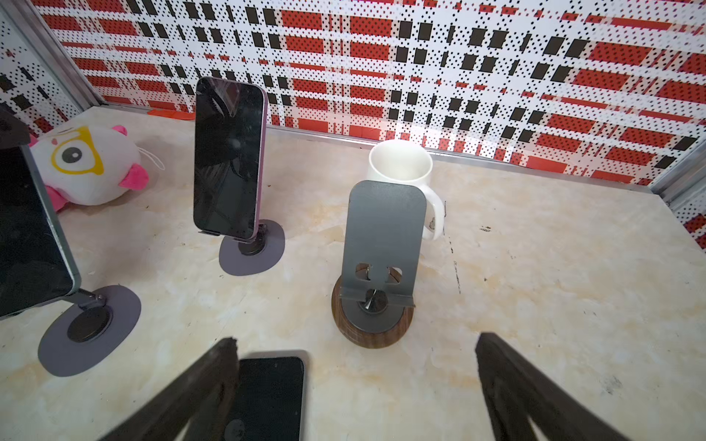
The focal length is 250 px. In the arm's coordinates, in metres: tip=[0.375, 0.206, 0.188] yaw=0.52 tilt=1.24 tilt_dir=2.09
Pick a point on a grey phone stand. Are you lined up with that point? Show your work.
Grey phone stand: at (366, 283)
Going straight down, the gripper lands at: (352, 423)
Offset right in the picture: about 0.012 m
Offset up in the picture: about 0.086 m
Picture right, in the arm's axes = (cos(yaw), sin(yaw)) = (cos(0.52), sin(0.52)) = (0.868, 0.497)
Picture up, in the arm's axes = (-sin(yaw), cos(yaw)) = (-0.497, 0.868)
Move = offset right * picture right + offset up * picture up = 0.012 * (0.868, 0.497) + 0.086 * (-0.497, 0.868) = (-0.032, 0.081) m
Goal = tip + move = (0.375, 0.206) + (-0.032, 0.081) = (0.343, 0.287) m
Distance to move = sqrt((-0.032)^2 + 0.081^2) = 0.087 m
Lined up (within 0.02 m)? 0.087 >= 0.02, so no
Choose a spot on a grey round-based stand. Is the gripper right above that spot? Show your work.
Grey round-based stand: at (67, 357)
Going straight down, the gripper lands at: (352, 423)
Offset right in the picture: about -0.280 m
Offset up in the picture: about 0.047 m
Picture right, in the arm's axes = (cos(yaw), sin(yaw)) = (cos(0.52), sin(0.52)) = (0.868, 0.497)
Picture up, in the arm's axes = (-sin(yaw), cos(yaw)) = (-0.497, 0.868)
Move = offset right * picture right + offset up * picture up = -0.280 * (0.868, 0.497) + 0.047 * (-0.497, 0.868) = (-0.266, -0.098) m
Goal = tip + move = (0.375, 0.206) + (-0.266, -0.098) = (0.109, 0.108) m
Distance to move = sqrt((-0.266)^2 + (-0.098)^2) = 0.283 m
Lined up (within 0.02 m)? 0.283 >= 0.02, so no
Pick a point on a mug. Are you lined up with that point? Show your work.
Mug: at (400, 162)
Going straight down, the gripper lands at: (352, 423)
Offset right in the picture: about 0.066 m
Offset up in the picture: about 0.263 m
Picture right, in the arm's axes = (cos(yaw), sin(yaw)) = (cos(0.52), sin(0.52)) = (0.868, 0.497)
Picture up, in the arm's axes = (-sin(yaw), cos(yaw)) = (-0.497, 0.868)
Move = offset right * picture right + offset up * picture up = 0.066 * (0.868, 0.497) + 0.263 * (-0.497, 0.868) = (-0.073, 0.261) m
Goal = tip + move = (0.375, 0.206) + (-0.073, 0.261) = (0.302, 0.467) m
Distance to move = sqrt((-0.073)^2 + 0.261^2) = 0.271 m
Lined up (within 0.02 m)? 0.271 >= 0.02, so no
